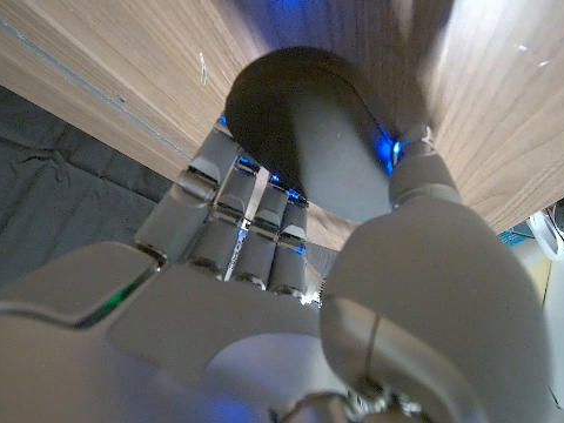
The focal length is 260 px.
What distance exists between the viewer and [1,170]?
536 millimetres

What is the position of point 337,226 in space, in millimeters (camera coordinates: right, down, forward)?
(120, 29, 545)

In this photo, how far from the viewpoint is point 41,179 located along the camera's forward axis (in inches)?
23.28

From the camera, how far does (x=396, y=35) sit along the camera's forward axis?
0.408 ft

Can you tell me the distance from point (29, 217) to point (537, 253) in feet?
6.87

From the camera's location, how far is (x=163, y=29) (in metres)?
0.18

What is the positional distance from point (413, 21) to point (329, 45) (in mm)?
43

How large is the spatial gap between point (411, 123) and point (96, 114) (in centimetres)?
44.2

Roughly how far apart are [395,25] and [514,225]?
261 mm

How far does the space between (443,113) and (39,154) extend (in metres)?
0.74

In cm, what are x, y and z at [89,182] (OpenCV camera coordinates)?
(-47.4, -6.5, 67.1)

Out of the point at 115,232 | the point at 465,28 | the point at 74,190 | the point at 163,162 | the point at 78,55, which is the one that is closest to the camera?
the point at 465,28

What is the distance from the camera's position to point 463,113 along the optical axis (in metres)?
0.15

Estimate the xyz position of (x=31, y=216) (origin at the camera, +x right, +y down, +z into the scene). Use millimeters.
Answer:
(-551, 12, 600)

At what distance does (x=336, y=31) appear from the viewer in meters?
0.13

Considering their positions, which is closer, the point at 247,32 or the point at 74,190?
the point at 247,32

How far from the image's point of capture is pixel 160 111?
1.022 ft

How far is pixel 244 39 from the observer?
0.533ft

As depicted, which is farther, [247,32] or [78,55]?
[78,55]

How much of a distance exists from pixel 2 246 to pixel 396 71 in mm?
797

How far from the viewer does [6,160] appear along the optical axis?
1.758 ft

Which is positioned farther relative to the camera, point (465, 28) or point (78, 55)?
point (78, 55)

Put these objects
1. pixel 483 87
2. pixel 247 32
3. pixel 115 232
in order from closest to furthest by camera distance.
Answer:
pixel 483 87, pixel 247 32, pixel 115 232
